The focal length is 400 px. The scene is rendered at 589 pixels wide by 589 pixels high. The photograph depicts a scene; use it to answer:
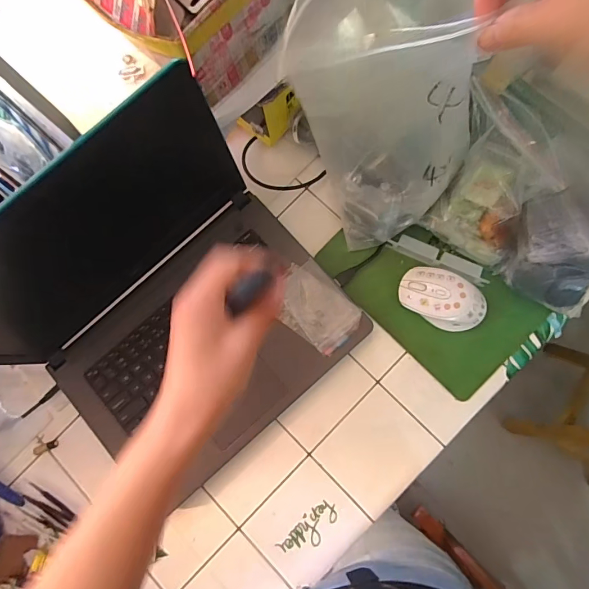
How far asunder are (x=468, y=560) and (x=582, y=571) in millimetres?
407

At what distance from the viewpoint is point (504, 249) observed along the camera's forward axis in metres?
0.469

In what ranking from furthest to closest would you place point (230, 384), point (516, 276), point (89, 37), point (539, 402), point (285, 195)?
1. point (539, 402)
2. point (285, 195)
3. point (516, 276)
4. point (89, 37)
5. point (230, 384)

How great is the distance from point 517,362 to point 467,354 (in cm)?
5.9

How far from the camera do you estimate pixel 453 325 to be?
1.550 feet

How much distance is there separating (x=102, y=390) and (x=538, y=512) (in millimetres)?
1190

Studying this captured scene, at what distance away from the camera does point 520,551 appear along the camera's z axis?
106.5cm

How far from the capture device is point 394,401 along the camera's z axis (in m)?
0.481

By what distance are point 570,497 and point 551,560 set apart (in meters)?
0.174

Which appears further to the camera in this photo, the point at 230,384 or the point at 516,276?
the point at 516,276

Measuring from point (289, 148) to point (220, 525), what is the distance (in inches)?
18.98

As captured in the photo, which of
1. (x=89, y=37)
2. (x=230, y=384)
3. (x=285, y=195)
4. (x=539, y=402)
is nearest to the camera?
(x=230, y=384)

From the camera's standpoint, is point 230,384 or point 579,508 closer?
point 230,384

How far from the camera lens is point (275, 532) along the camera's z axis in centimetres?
46.9

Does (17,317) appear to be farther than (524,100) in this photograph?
Yes

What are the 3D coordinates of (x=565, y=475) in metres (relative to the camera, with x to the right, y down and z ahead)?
(0.760, 0.507, 1.115)

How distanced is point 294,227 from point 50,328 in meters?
0.328

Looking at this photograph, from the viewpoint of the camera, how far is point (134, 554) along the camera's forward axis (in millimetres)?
218

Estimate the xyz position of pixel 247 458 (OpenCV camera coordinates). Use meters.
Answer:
(-0.057, 0.199, 0.481)

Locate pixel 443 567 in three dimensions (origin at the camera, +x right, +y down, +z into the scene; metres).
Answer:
(0.168, 0.308, 0.449)

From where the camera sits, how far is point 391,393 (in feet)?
1.583

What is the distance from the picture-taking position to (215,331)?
24.5 cm

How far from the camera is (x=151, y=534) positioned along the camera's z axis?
0.226 meters
